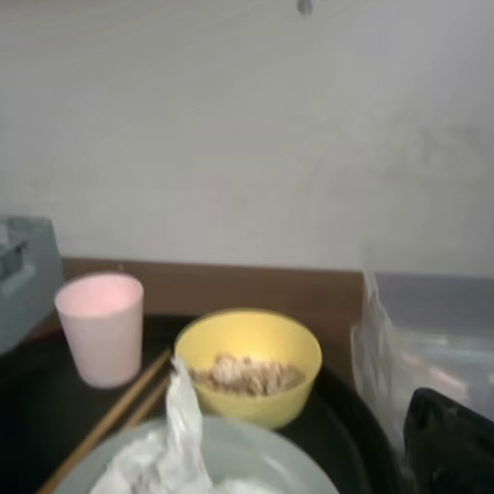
1. Suppose the white napkin at x=157, y=467 and a cup placed at the exact middle of the image trade positions. Which way does the white napkin at x=157, y=467 travel, right or left?
right
2. Scanning sideways across the image, starting from which edge, right or left, would the white napkin at x=157, y=467 turn up sooner?
left
